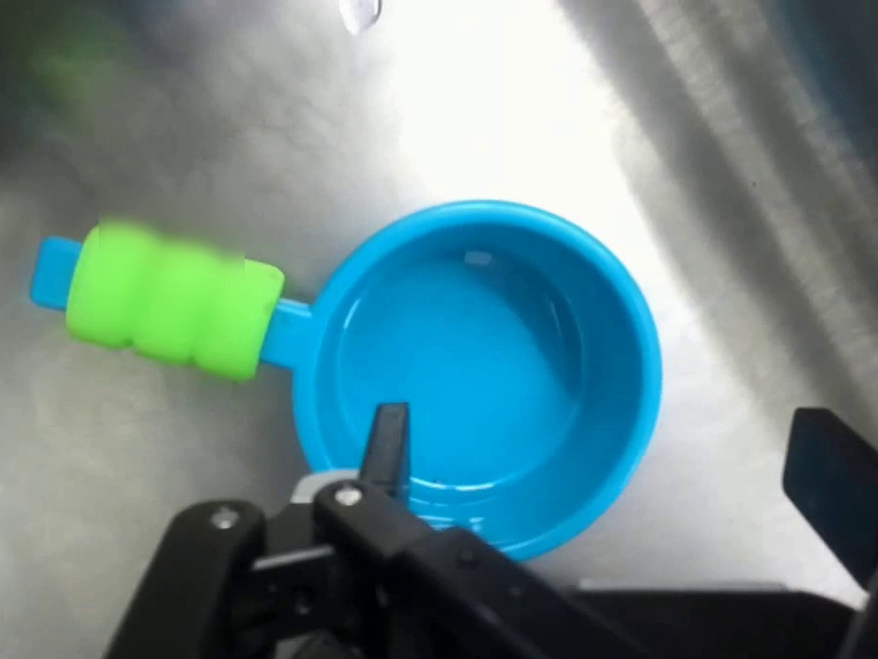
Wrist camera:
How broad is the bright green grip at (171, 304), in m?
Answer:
About 0.035 m across.
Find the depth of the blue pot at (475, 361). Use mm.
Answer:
Roughly 247 mm from the viewpoint.
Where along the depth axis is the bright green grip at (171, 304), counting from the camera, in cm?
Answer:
Estimated at 18.9 cm.
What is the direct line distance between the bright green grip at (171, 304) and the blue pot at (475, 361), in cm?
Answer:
Around 10.2 cm.
